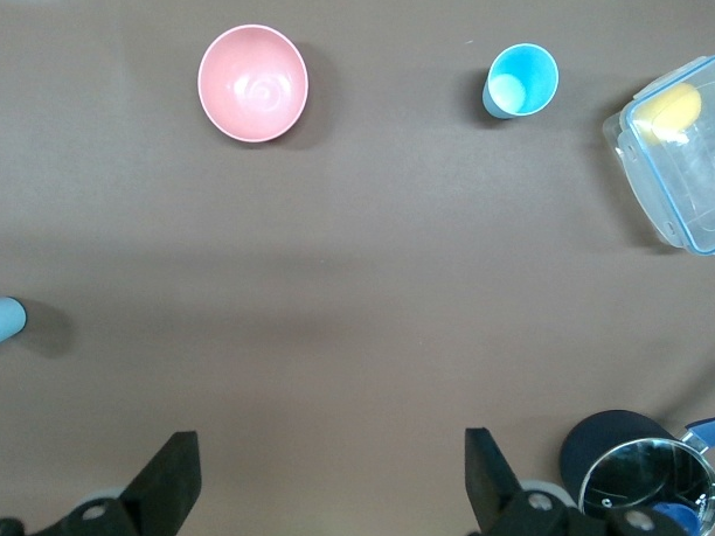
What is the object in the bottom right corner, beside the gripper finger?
It is a dark pot with a glass lid.
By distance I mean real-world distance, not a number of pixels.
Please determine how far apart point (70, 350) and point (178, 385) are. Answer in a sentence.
It's about 6.6 inches.
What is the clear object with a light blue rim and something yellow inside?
It is a see-through plastic container.
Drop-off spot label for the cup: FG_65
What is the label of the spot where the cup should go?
FG_65
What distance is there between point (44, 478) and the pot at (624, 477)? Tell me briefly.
About 33.6 inches.
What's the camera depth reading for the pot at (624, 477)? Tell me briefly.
Looks like 23.1 inches.
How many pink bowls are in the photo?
Just one.
